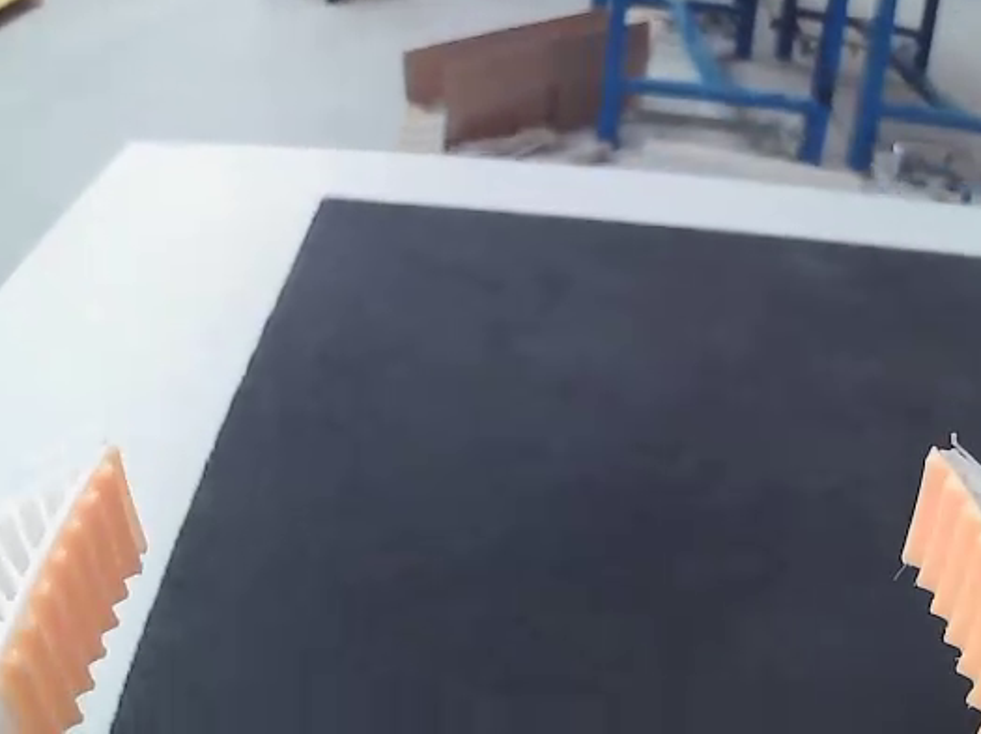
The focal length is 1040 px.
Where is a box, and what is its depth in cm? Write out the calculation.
Pixel: (533, 75)
Opposite edges: (501, 31), (521, 130)
Size in the image = √((521 − 501)² + (130 − 31)²) = 101 px
True size ≈ 30.9 cm
Depth = focal length × true size / size in the image = 1040 × 30.9 / 101 = 318.2 cm
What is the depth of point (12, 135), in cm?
293.5
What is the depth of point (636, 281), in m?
0.866
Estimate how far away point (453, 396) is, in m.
0.702
